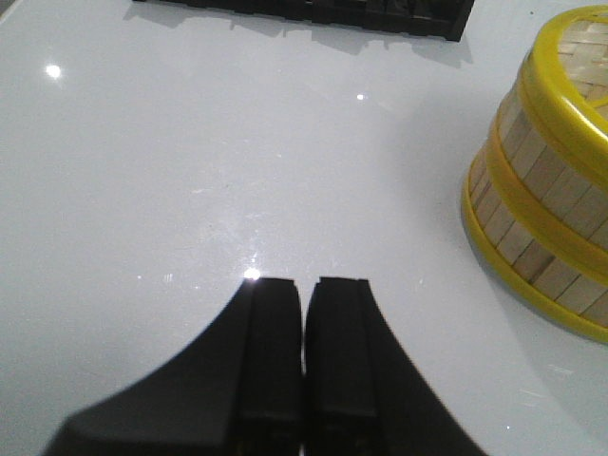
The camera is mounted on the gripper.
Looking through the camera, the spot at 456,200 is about 40.7 centimetres away.
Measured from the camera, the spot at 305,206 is 38.8 centimetres away.
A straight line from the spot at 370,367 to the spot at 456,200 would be 34.8 centimetres long.
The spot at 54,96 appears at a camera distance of 44.6 centimetres.
